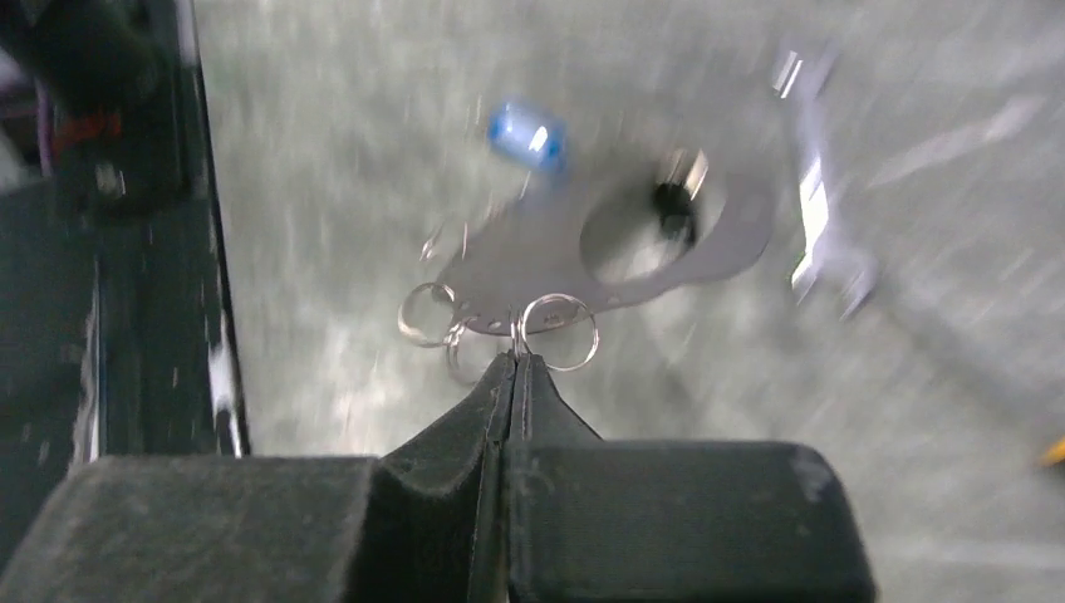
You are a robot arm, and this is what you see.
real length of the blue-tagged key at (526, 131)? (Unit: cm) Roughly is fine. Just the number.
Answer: 5
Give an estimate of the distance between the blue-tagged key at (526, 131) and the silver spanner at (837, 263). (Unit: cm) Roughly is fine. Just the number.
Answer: 17
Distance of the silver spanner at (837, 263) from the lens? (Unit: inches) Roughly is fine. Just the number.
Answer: 10
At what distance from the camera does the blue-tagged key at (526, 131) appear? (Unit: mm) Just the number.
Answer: 307
